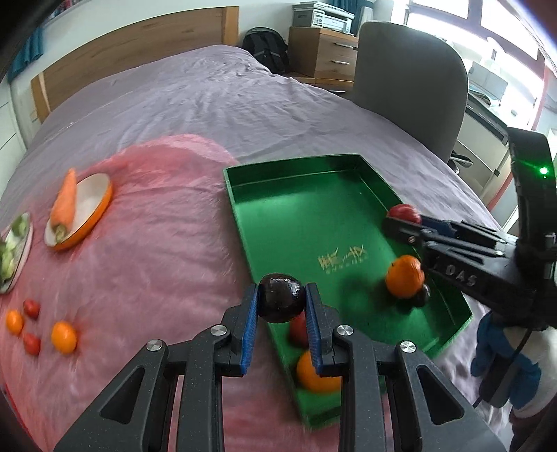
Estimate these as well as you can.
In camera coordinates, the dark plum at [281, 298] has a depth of 0.108 m.
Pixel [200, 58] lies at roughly 0.806 m from the camera.
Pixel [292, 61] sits 1.273 m from the camera.
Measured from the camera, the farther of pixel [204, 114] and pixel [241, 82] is pixel [241, 82].
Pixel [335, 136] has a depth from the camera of 0.404 m.
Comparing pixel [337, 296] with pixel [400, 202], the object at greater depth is pixel [400, 202].
